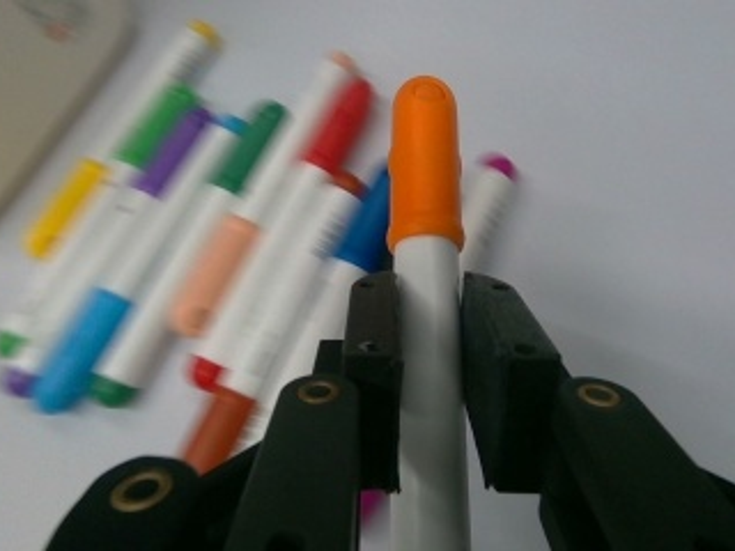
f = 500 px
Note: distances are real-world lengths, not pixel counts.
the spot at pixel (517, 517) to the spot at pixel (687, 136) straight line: 150 millimetres
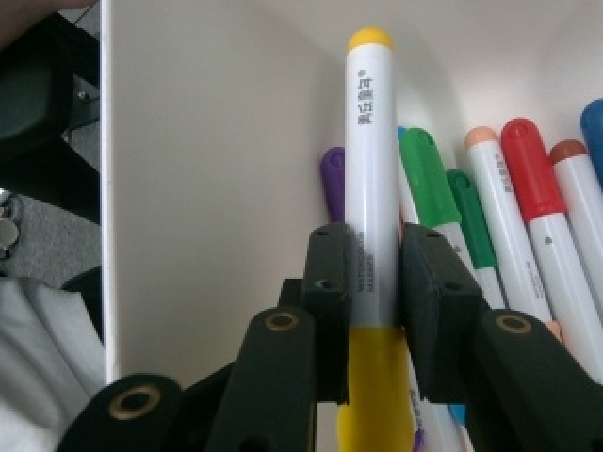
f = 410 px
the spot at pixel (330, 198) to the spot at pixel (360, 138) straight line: 73 millimetres
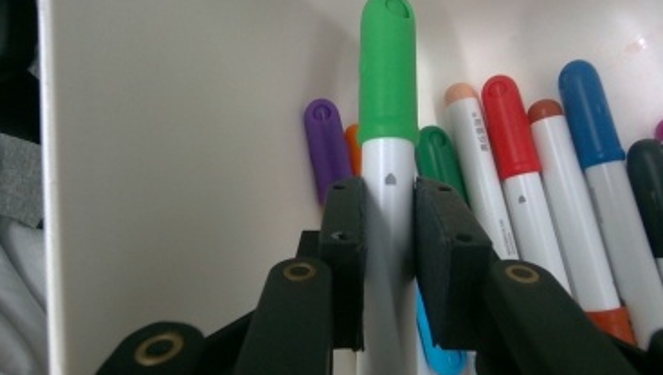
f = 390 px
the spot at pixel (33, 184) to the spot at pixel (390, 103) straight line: 1347 millimetres
